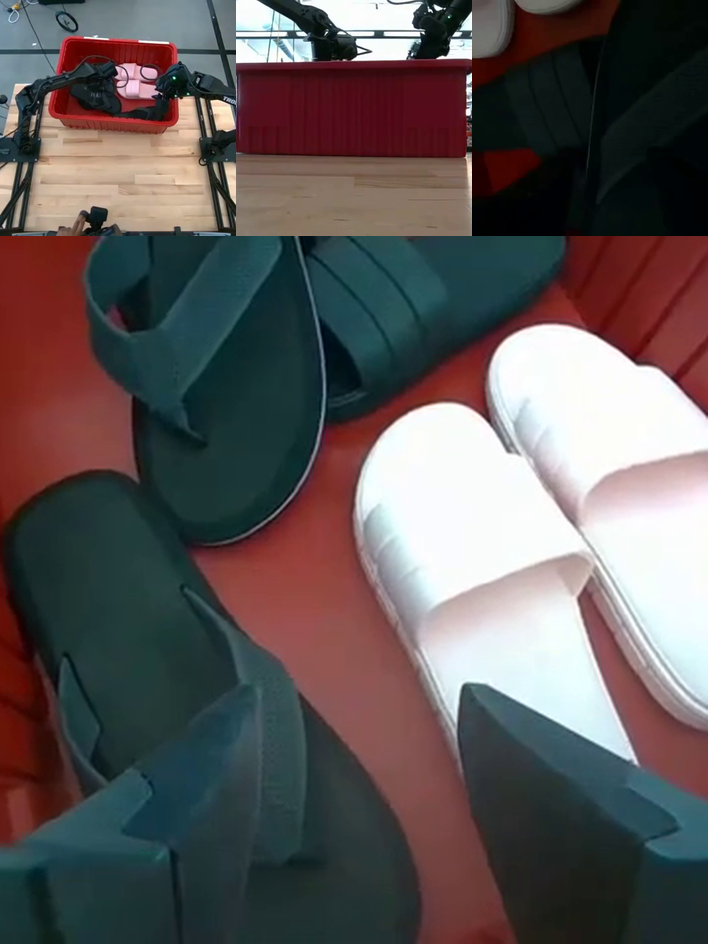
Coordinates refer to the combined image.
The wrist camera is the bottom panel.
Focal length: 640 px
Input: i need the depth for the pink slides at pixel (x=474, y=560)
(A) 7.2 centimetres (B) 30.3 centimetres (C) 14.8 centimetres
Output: (B)
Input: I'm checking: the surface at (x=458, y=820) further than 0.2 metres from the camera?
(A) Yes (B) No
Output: (A)
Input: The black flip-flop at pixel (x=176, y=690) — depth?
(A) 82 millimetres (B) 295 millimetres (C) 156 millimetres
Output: (B)
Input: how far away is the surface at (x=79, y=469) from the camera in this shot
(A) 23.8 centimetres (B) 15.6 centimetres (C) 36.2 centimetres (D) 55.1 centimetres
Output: (C)
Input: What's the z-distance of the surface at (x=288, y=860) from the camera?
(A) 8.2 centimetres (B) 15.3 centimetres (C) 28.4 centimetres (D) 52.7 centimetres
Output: (C)
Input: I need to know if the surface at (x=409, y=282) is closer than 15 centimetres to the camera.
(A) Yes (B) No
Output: (B)
